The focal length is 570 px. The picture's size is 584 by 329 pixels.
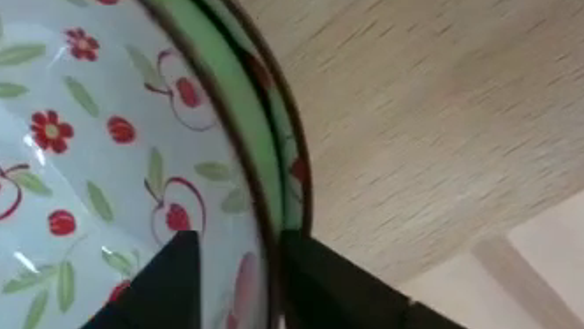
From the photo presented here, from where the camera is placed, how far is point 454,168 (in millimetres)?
155

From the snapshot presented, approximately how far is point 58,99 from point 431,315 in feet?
0.36

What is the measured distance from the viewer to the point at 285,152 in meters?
0.11

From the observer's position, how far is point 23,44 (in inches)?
5.26

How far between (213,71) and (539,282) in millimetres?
282

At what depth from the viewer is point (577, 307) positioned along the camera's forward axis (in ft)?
1.08

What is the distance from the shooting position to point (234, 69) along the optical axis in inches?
3.91

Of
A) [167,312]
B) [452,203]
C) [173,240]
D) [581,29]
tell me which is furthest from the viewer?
[452,203]

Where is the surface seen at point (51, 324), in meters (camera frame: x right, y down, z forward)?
(-0.064, 0.043, 0.146)

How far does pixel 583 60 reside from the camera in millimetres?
139

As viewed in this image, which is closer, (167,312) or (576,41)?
(167,312)

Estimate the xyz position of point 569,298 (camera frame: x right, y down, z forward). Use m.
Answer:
(0.143, 0.071, 0.328)

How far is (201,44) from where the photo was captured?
9.7cm

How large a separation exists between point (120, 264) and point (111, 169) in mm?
27

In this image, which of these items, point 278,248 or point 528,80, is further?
point 528,80

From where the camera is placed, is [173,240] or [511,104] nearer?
[173,240]

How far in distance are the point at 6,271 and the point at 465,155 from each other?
126mm

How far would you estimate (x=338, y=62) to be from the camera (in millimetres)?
150

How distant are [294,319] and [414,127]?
7.2 cm

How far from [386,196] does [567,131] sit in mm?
45

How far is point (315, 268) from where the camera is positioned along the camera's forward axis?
0.300 feet

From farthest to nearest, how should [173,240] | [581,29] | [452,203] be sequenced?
[452,203], [581,29], [173,240]

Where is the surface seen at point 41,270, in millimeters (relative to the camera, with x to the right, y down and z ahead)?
(-70, 29, 150)
